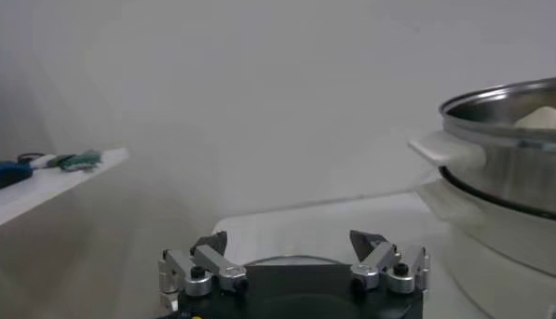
(1) How far away does the steamer at [522, 177] sit from the point where this was shot?
Solution: 25.3 cm.
(2) How far away does the spot at [98, 201] sit from the point where this was shot?
Solution: 69.8 cm.
(3) How far away does the spot at [107, 286] sit from the point where this was shot?
Solution: 76.0 cm.
(4) How far away does the spot at [100, 64] sit from the point where this was shot?
Solution: 61.2 cm.
(5) How far away does the spot at [50, 112] sit from the point where this was shot?
Solution: 64.4 cm.
(6) How far away does the spot at [452, 137] sit from the point where this was shot?
Solution: 31.8 cm.
(7) How far is the spot at [264, 263] from where the picture was taken?
Solution: 48.9 cm.
